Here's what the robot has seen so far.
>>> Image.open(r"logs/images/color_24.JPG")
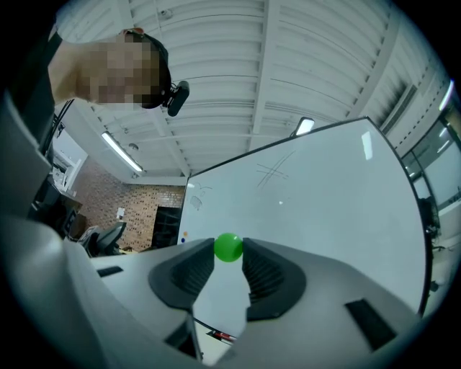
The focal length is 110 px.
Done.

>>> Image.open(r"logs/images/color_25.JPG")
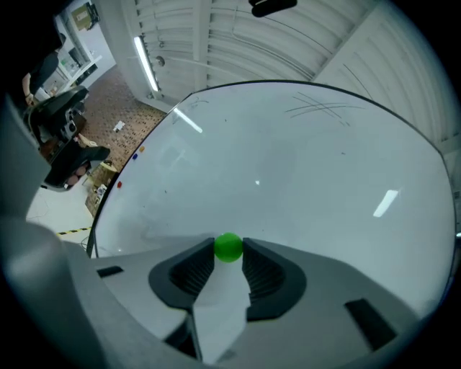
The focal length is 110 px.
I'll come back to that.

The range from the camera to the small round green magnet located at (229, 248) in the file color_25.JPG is 10 centimetres.
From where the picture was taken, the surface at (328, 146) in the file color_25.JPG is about 13 centimetres away.
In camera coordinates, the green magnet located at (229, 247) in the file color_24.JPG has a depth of 10 centimetres.
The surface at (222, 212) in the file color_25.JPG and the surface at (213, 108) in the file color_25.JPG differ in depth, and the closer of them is the surface at (222, 212) in the file color_25.JPG.
